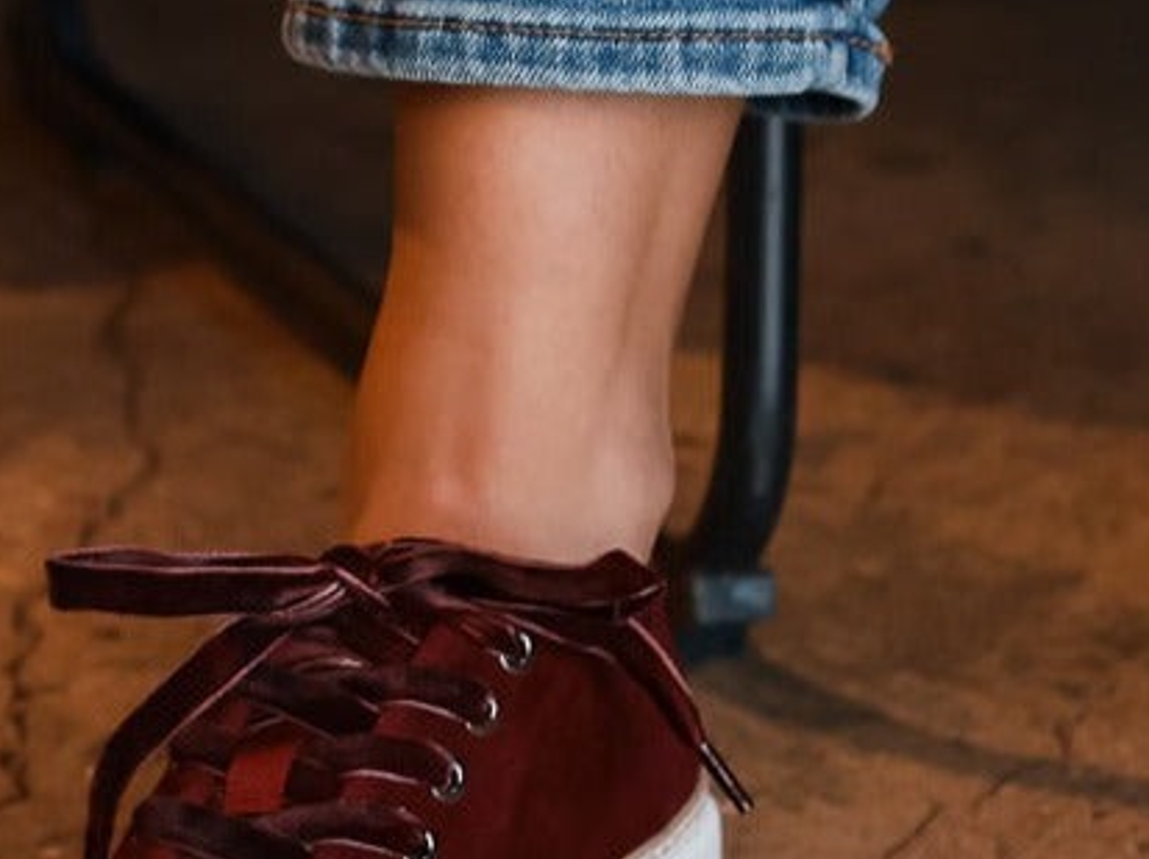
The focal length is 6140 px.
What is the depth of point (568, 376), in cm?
135.7
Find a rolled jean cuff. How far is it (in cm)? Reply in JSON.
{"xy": [588, 51], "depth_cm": 131.7}
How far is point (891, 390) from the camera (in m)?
1.675
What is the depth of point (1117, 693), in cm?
149.8
